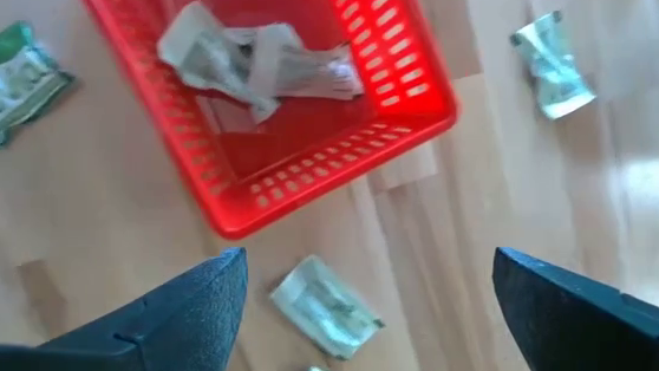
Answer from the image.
Question: If a pointer landed on the white packet at pixel (313, 297) when it was meant for the cream packet at pixel (565, 95), which direction would correct it, left or right?
A) left
B) right
Answer: B

Question: Which object has less sideways clearance from the picture's left border, the cream packet at pixel (565, 95) or the white packet at pixel (313, 297)?
A) the cream packet
B) the white packet
Answer: B

